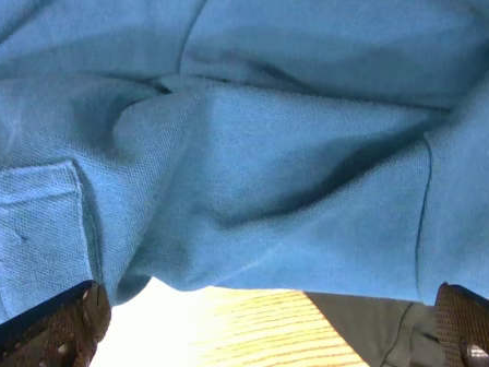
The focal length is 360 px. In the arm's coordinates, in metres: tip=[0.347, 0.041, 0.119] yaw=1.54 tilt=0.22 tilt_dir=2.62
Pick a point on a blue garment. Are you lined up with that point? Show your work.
Blue garment: at (326, 132)
Where the gripper would land: (251, 181)
Offset right in the picture ≈ 0.044 m
Offset up in the picture ≈ 0.028 m
Picture right, in the arm's axes = (cos(yaw), sin(yaw)) = (cos(1.54), sin(1.54)) = (0.031, 1.000)
Picture up, in the arm's axes = (-sin(yaw), cos(yaw)) = (-1.000, 0.031)
Move = offset right × picture right + offset up × picture up = 0.044 × (0.031, 1.000) + 0.028 × (-1.000, 0.031) = (-0.027, 0.045) m
Goal = tip + move = (0.347, 0.041) + (-0.027, 0.045) = (0.320, 0.086) m
Distance to move = √((-0.027)² + 0.045²) = 0.052 m
Lined up (within 0.02 m)? 0.052 ≥ 0.02, so no
